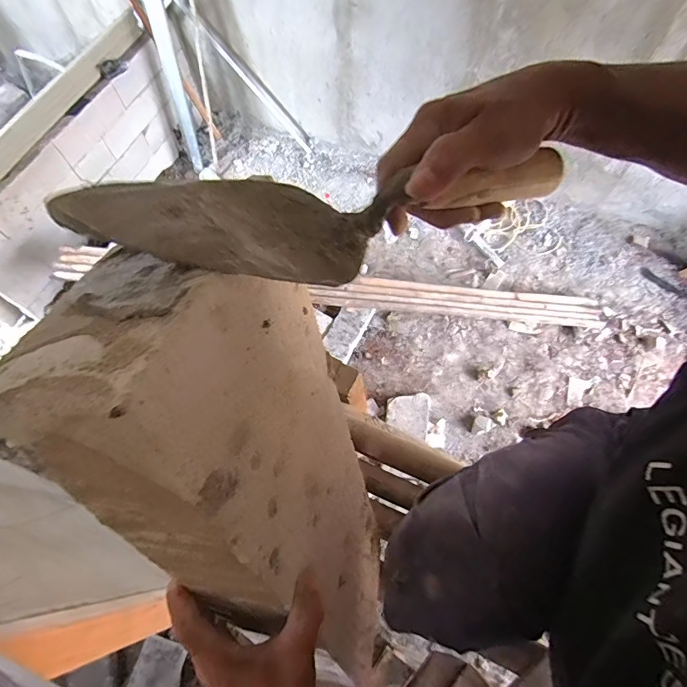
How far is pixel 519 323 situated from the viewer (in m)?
2.689

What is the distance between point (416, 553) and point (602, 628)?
0.134 m

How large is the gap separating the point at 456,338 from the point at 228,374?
2.656 metres

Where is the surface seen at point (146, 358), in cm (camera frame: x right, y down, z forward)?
(-7.6, 0.6, 16.3)

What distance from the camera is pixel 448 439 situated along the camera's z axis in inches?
99.41

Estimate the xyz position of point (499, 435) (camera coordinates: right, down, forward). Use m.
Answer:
(0.920, 0.539, 2.496)

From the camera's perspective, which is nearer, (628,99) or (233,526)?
(233,526)

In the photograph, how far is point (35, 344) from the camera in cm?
18.2

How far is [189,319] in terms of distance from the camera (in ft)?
0.612

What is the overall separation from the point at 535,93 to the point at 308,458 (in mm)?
292

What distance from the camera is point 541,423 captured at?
251.4 cm

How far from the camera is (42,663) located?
31.37 inches

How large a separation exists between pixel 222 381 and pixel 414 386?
8.041 feet

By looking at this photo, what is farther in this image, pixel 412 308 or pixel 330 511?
pixel 412 308

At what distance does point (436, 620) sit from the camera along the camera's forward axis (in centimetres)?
31.5

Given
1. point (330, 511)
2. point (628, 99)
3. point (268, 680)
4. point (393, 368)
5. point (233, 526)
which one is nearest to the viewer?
point (233, 526)

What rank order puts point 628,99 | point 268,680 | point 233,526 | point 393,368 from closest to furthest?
point 233,526 < point 628,99 < point 268,680 < point 393,368

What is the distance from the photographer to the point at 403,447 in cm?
74.8

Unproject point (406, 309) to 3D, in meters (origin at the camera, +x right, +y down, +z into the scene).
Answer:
(0.388, -0.212, 2.621)

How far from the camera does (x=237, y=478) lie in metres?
0.224

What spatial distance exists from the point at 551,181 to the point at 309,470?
0.914 ft

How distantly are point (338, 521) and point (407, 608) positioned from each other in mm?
112

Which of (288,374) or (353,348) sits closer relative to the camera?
(288,374)
